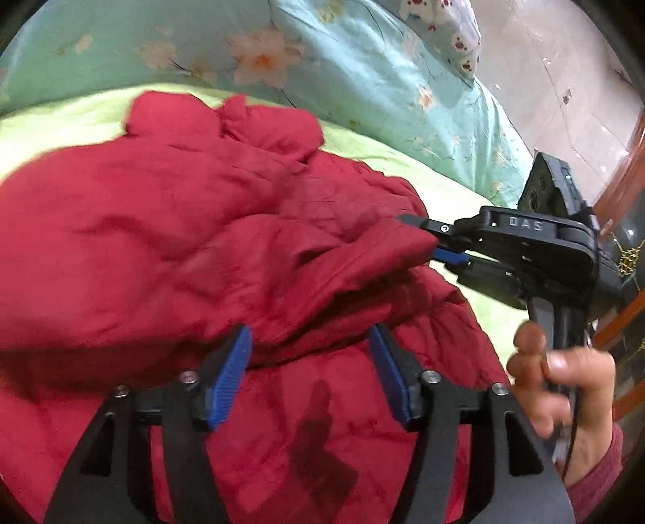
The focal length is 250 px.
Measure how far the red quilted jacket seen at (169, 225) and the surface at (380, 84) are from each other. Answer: 0.402m
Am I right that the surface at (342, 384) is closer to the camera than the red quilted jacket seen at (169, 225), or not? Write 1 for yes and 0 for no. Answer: 0
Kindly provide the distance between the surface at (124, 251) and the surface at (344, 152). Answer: 0.370m
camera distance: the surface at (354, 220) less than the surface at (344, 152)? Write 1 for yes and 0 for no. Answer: 1
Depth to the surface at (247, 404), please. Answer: 0.129m
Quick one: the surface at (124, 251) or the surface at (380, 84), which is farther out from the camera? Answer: the surface at (380, 84)
